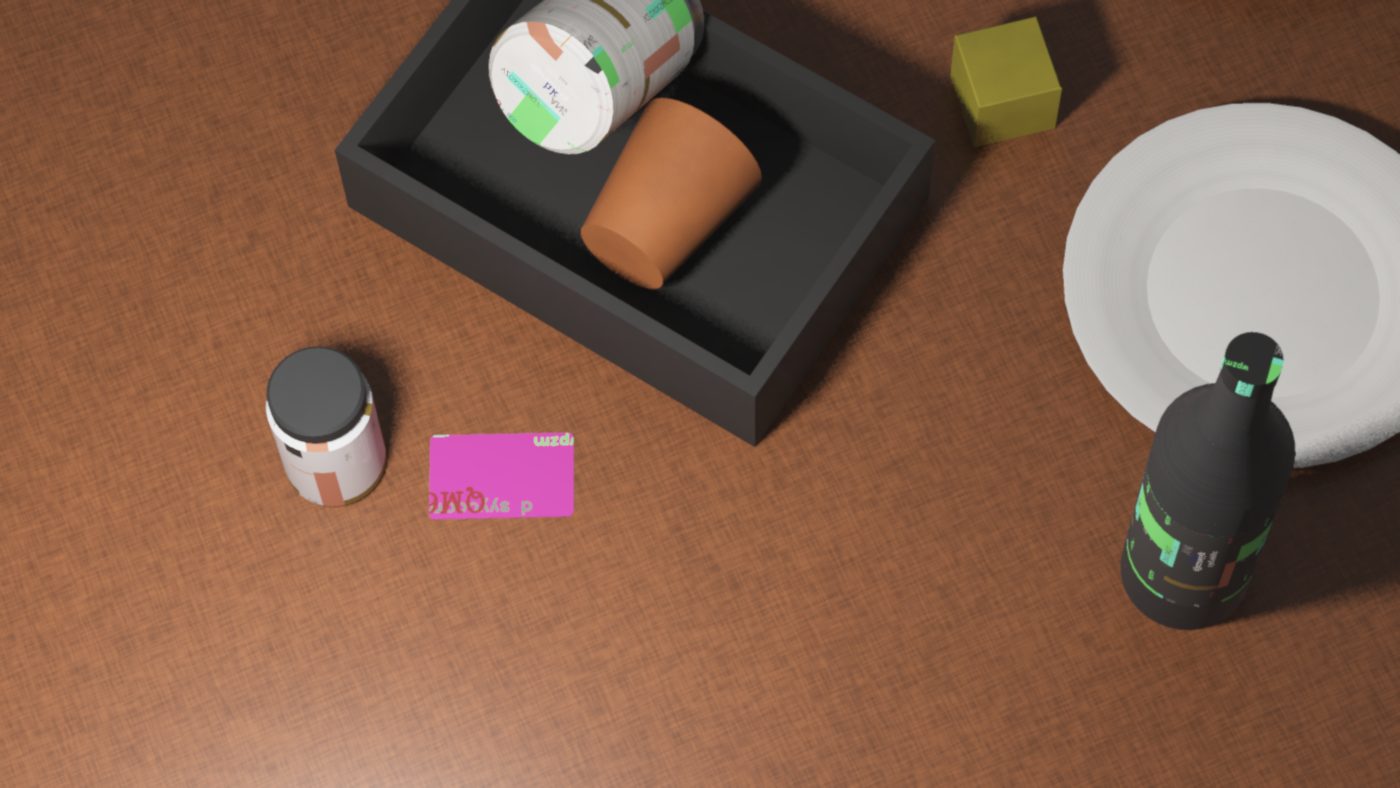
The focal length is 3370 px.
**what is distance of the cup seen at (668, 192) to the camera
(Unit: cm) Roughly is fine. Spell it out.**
two hundred one centimetres

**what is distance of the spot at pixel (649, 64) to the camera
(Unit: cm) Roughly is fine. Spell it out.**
two hundred centimetres

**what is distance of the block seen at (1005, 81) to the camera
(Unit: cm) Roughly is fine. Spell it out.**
two hundred six centimetres

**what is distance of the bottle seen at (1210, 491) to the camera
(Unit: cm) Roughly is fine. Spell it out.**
one hundred eighty centimetres

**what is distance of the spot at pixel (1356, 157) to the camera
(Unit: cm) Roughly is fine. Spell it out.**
two hundred eight centimetres

